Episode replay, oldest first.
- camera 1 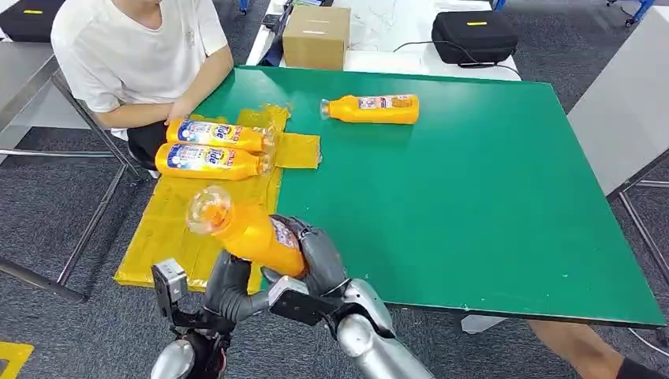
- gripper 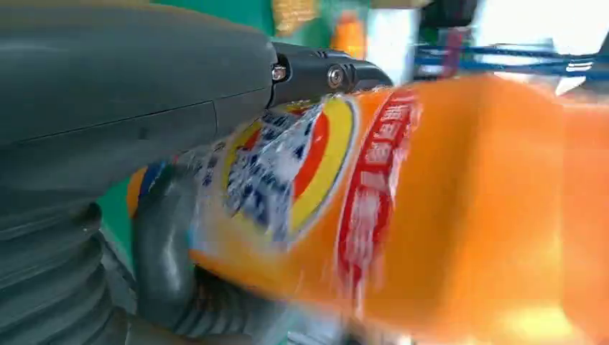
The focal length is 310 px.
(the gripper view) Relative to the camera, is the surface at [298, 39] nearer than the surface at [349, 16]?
yes

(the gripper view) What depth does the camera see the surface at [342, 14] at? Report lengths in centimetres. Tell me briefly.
Approximately 62.9cm.

